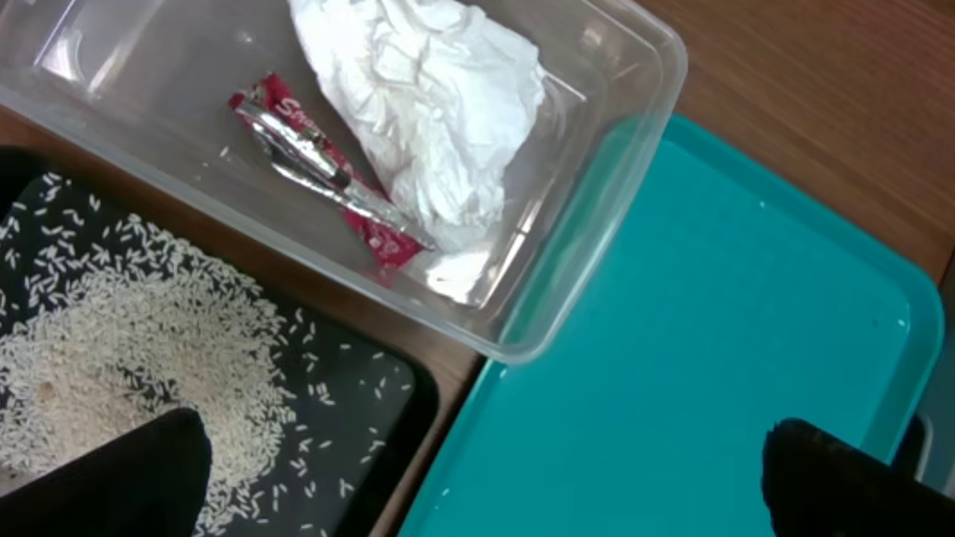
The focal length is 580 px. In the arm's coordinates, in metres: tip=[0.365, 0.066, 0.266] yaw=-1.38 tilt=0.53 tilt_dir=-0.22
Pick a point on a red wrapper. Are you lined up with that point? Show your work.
Red wrapper: pixel (393, 246)
Spot straight below the gripper: (404, 321)
Gap right in the image ≈ 0.001 m
Gap up in the image ≈ 0.035 m
Image right, in the arm's axes = (cos(yaw), sin(yaw)) = (cos(-1.38), sin(-1.38)) = (0.190, -0.982)
Image up, in the arm's axes = (-sin(yaw), cos(yaw)) = (0.982, 0.190)
Move = gap right × image right + gap up × image up = 0.001 × (0.190, -0.982) + 0.035 × (0.982, 0.190) = (0.035, 0.006) m
Goal = tip + move = (0.365, 0.066) + (0.035, 0.006) = (0.400, 0.072) m
Length of the move = √(0.035² + 0.006²) = 0.036 m
Lined up (within 0.02 m)? 0.036 ≥ 0.02, so no
